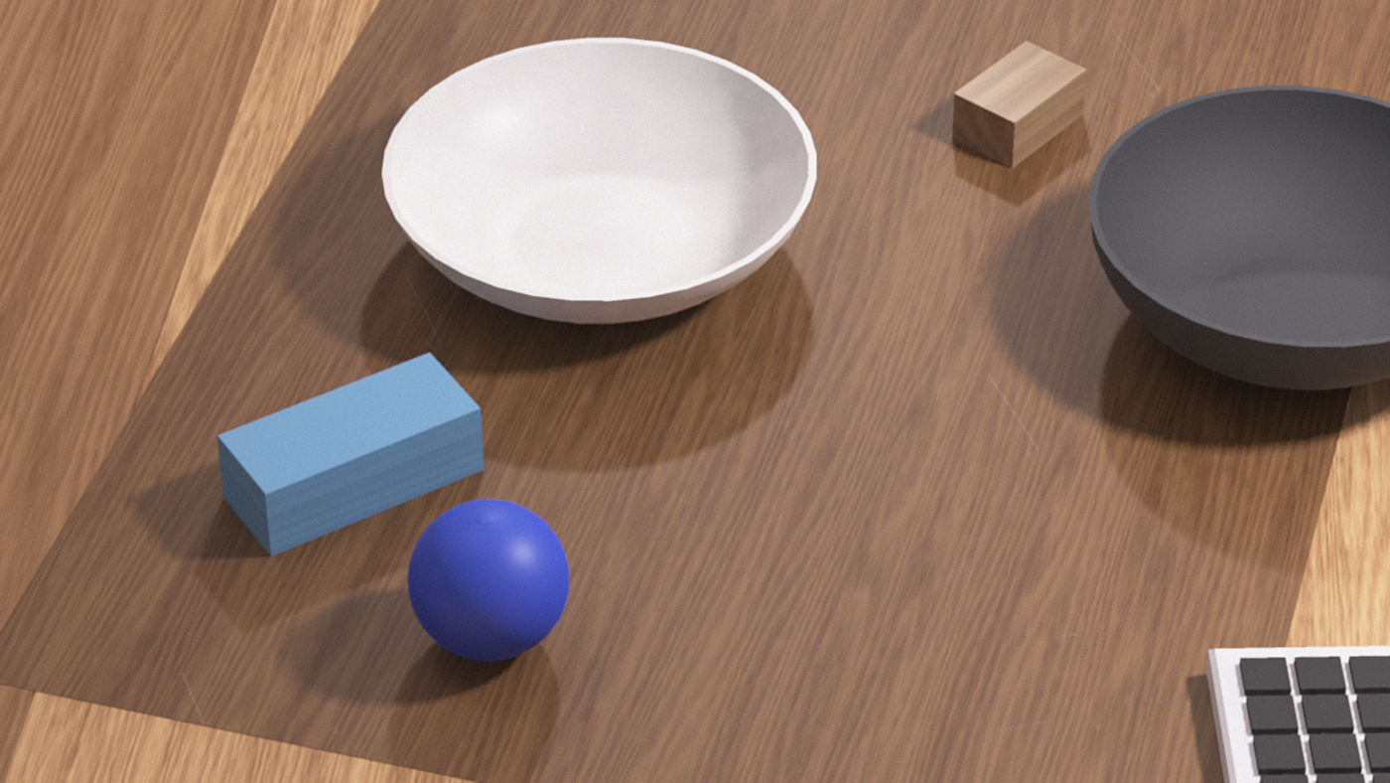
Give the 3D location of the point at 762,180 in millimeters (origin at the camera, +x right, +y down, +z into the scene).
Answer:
(27, -84, 1625)

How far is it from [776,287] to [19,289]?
1.468m

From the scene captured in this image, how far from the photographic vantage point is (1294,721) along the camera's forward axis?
1.392 m

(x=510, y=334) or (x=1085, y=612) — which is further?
(x=510, y=334)

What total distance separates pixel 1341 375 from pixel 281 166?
0.445 m

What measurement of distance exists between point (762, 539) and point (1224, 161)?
269mm

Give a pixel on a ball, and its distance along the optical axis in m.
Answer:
(487, 579), 1.403 m

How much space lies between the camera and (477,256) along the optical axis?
1605mm

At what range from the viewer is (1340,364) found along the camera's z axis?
58.95 inches

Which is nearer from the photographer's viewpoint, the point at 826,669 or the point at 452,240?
the point at 826,669

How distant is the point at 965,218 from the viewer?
1.634 metres

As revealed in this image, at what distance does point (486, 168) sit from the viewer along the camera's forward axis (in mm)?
1642

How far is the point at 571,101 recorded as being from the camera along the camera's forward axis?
166.1 cm

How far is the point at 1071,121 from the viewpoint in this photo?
1.682 meters

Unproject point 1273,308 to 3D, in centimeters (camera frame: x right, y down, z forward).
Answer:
(22.5, -3.2, 158.3)

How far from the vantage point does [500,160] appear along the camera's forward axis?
164.7cm

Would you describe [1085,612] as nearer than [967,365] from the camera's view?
Yes

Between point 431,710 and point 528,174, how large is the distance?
30.2 cm
